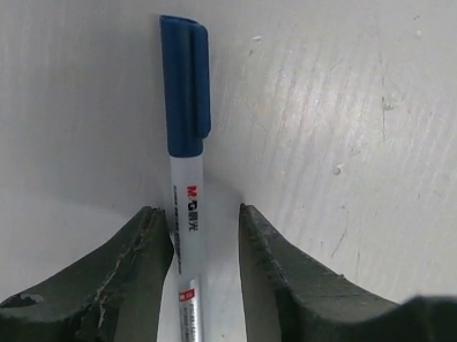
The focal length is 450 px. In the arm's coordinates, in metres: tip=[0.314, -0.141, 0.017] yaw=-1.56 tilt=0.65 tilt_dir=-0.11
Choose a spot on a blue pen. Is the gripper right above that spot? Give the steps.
Blue pen: pixel (186, 189)
Where the gripper would land: (200, 215)
Offset right in the picture ≈ -0.005 m
Offset up in the picture ≈ 0.010 m
Picture right, in the arm's axes = (cos(yaw), sin(yaw)) = (cos(-1.56), sin(-1.56)) = (0.011, -1.000)
Picture up, in the arm's axes = (-sin(yaw), cos(yaw)) = (1.000, 0.011)
Move = offset right × picture right + offset up × picture up = -0.005 × (0.011, -1.000) + 0.010 × (1.000, 0.011) = (0.010, 0.005) m
New position = tip + move = (0.314, -0.141) + (0.010, 0.005) = (0.324, -0.136) m
Length of the move = √(0.010² + 0.005²) = 0.011 m
Lined up (within 0.02 m)? 0.011 < 0.02, so yes
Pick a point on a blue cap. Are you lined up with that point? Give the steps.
Blue cap: pixel (185, 88)
Where the gripper would land: (200, 215)
Offset right in the picture ≈ -0.005 m
Offset up in the picture ≈ 0.042 m
Picture right, in the arm's axes = (cos(yaw), sin(yaw)) = (cos(-1.56), sin(-1.56)) = (0.011, -1.000)
Picture up, in the arm's axes = (-sin(yaw), cos(yaw)) = (1.000, 0.011)
Move = offset right × picture right + offset up × picture up = -0.005 × (0.011, -1.000) + 0.042 × (1.000, 0.011) = (0.042, 0.005) m
New position = tip + move = (0.314, -0.141) + (0.042, 0.005) = (0.356, -0.136) m
Length of the move = √(0.042² + 0.005²) = 0.042 m
Lined up (within 0.02 m)? 0.042 ≥ 0.02, so no
